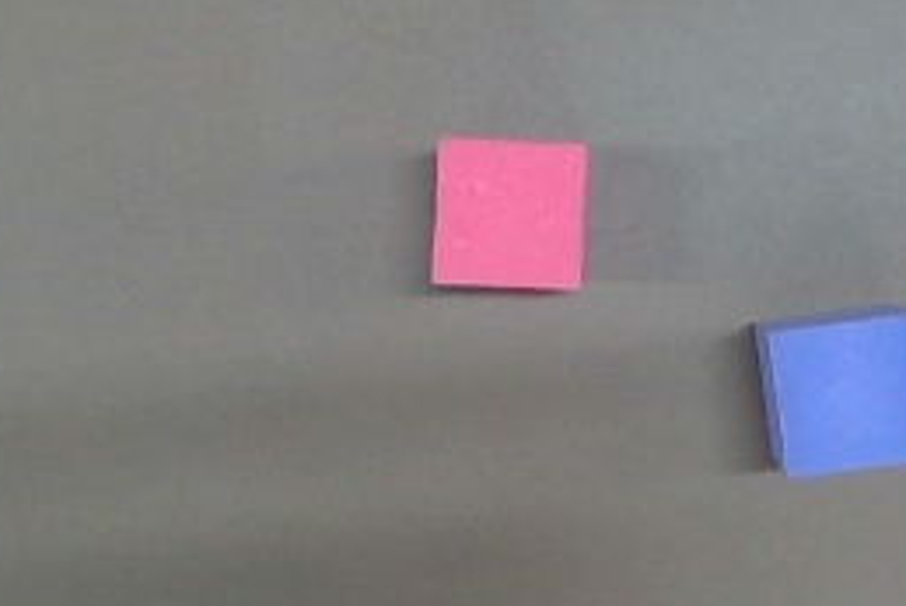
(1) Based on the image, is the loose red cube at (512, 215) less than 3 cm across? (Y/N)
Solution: N
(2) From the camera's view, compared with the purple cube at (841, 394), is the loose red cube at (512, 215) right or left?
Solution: left
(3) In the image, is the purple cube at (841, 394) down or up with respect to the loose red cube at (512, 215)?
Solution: down
